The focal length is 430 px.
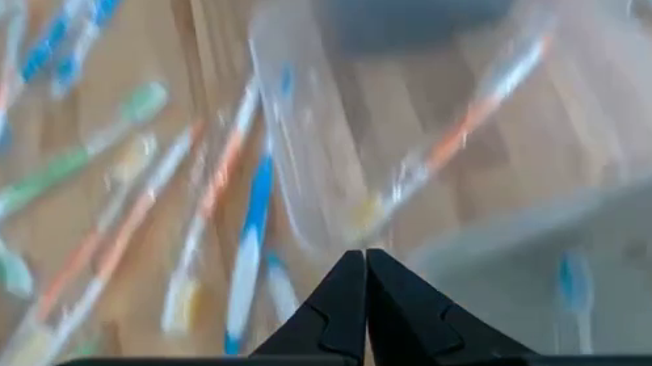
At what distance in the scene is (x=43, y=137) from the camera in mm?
294

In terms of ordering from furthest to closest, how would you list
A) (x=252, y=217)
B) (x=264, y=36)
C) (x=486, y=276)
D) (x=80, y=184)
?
1. (x=264, y=36)
2. (x=80, y=184)
3. (x=252, y=217)
4. (x=486, y=276)

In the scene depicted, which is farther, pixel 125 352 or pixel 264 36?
pixel 264 36

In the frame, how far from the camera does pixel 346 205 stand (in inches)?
9.88

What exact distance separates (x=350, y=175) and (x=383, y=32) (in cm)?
10.5

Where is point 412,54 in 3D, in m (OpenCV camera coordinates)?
(0.057, -0.084, 0.281)

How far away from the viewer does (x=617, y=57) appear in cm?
26.2

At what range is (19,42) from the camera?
324 millimetres

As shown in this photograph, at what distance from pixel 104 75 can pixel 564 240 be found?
318 mm

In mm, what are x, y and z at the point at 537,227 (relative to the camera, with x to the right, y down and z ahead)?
(117, 25, 232)

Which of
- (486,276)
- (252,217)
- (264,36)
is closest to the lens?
(486,276)

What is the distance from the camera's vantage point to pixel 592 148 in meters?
0.24

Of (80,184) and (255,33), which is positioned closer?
(80,184)

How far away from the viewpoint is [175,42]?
309mm

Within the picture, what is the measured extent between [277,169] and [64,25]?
20.8 centimetres

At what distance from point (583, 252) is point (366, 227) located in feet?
0.38

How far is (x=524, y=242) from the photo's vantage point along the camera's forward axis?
9.06 inches

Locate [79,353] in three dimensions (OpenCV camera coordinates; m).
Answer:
(-0.141, 0.097, 0.240)

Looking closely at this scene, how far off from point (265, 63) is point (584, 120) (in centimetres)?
20.4

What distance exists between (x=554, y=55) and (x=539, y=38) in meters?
0.01

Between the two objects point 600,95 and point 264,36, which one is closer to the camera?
point 600,95

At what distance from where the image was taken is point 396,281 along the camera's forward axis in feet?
0.27

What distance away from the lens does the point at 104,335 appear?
24.3 centimetres
